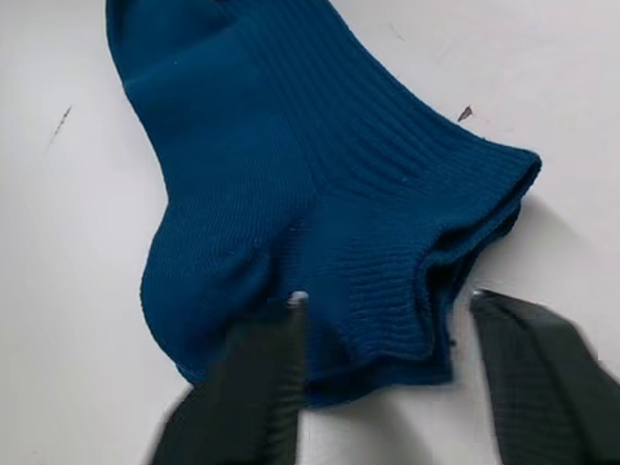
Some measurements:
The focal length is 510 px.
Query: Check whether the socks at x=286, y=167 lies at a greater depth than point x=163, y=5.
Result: no
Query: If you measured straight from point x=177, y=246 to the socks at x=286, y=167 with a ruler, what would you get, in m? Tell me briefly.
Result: Straight-line distance, point x=177, y=246 to the socks at x=286, y=167: 0.038 metres.
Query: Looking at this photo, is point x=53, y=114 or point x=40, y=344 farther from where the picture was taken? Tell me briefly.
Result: When point x=53, y=114 and point x=40, y=344 are compared by camera distance, the farther is point x=53, y=114.
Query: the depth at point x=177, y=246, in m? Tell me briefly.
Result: The estimated depth of point x=177, y=246 from the camera is 0.134 metres.
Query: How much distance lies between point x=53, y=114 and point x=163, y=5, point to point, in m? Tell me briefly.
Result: Between point x=53, y=114 and point x=163, y=5, the distance is 0.063 metres.
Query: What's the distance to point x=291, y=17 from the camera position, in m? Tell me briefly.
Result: The camera is separated from point x=291, y=17 by 0.183 metres.
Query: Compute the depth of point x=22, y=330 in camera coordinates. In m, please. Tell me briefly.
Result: The range from the camera to point x=22, y=330 is 0.162 metres.
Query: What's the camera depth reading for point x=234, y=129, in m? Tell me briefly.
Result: The range from the camera to point x=234, y=129 is 0.160 metres.
